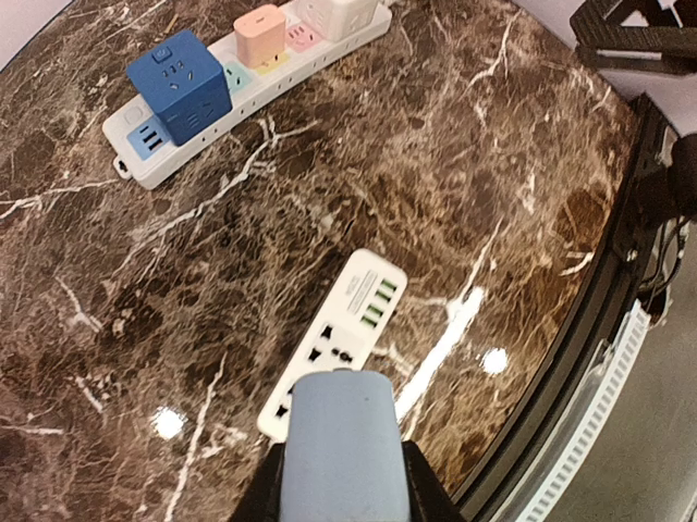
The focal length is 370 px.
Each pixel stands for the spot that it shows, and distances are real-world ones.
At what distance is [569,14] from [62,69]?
689 mm

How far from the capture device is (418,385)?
0.993 feet

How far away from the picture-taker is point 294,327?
0.977ft

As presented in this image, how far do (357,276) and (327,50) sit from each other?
0.214m

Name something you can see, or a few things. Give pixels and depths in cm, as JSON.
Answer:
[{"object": "pale grey-blue plug", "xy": [342, 446], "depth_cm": 7.2}]

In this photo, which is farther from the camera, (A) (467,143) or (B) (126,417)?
(A) (467,143)

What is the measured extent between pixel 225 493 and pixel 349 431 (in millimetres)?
269

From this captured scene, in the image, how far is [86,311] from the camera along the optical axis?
0.905 ft

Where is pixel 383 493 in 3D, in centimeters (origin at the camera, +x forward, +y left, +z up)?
(6.4, -0.9, -4.5)

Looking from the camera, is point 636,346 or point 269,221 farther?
point 636,346

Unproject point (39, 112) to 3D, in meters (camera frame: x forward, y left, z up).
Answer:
(0.295, 0.328, 0.164)

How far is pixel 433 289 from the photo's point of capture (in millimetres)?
317

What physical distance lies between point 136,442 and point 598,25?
0.468m

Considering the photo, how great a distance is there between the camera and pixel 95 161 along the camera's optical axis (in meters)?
0.296

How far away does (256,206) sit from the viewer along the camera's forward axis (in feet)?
1.015

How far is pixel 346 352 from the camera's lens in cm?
26.9

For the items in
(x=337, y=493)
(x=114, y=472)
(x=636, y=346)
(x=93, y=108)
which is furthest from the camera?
(x=636, y=346)

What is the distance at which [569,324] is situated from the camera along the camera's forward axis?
33.0 centimetres
